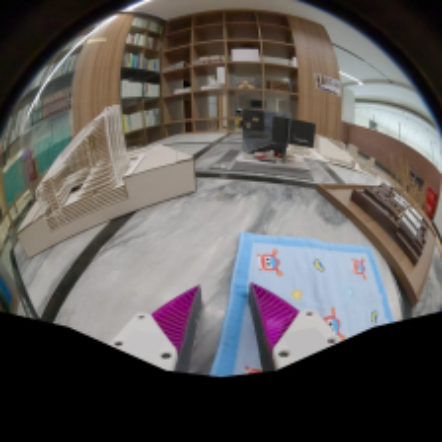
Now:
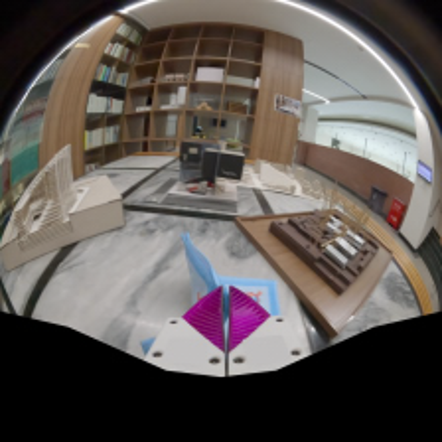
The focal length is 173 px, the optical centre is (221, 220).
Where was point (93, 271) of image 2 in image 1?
[162, 243]
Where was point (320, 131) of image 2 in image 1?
[358, 112]
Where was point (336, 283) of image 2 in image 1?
[412, 253]
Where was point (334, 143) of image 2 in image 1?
[372, 125]
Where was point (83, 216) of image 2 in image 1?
[144, 178]
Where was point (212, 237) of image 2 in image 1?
[300, 202]
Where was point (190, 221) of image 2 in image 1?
[271, 187]
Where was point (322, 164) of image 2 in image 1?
[364, 146]
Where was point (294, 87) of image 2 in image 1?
[331, 67]
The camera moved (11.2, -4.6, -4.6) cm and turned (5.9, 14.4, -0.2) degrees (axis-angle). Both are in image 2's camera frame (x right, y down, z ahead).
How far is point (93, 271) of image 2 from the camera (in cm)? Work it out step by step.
Match in image 1: (162, 243)
Lens distortion: too large to triangulate
Depth ≈ 28.4 cm
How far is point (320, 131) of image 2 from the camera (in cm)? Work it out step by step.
Match in image 1: (358, 112)
Lens distortion: too large to triangulate
Depth ≈ 597.6 cm
